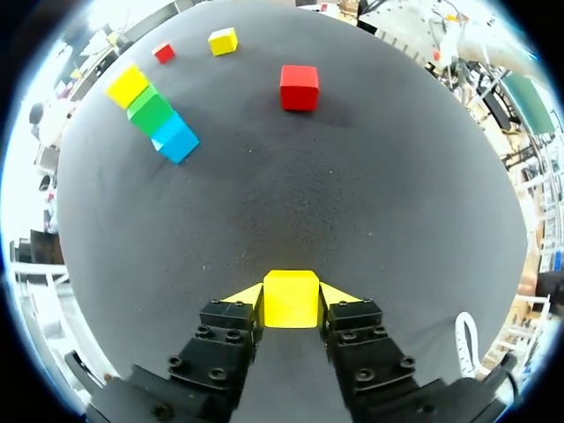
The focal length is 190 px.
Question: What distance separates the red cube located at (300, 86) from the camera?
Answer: 118 mm

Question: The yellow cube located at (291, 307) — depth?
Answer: 96 mm

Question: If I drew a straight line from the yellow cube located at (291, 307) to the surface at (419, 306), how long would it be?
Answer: 115 mm

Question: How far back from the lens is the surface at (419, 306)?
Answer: 117 mm

